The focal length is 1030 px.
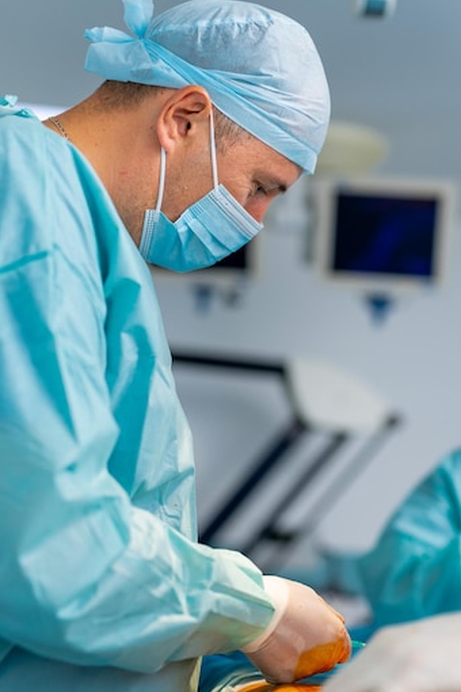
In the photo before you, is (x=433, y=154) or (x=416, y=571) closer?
(x=416, y=571)

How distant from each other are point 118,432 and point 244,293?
4.10 m

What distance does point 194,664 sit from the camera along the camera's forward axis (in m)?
1.18

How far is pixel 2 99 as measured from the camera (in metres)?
1.31

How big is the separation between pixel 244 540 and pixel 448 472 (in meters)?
2.47

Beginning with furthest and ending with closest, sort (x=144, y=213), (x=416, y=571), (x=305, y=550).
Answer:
(x=305, y=550), (x=416, y=571), (x=144, y=213)

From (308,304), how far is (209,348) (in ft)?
1.81

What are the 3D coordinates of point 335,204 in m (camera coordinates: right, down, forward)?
(0.39, -0.52, 3.79)

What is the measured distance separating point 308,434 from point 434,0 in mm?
2787

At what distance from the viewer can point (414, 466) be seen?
5.17 m

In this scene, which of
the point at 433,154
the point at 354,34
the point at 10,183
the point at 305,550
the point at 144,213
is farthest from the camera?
the point at 305,550

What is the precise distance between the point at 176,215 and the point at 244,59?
0.23 meters

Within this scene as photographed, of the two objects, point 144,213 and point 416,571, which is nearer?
point 144,213

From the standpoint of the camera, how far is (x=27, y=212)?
102 cm

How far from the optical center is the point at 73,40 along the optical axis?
10.1ft

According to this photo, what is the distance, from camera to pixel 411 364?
519 centimetres

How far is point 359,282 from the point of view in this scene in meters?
3.92

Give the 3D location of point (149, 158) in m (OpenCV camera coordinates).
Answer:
(-0.10, -0.24, 1.31)

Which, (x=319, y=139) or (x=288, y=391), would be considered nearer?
(x=319, y=139)

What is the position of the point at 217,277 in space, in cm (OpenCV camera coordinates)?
(-5, -28, 417)

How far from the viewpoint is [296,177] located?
1440 mm

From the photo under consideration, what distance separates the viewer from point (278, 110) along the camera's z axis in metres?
1.37

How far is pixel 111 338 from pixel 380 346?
4167 millimetres
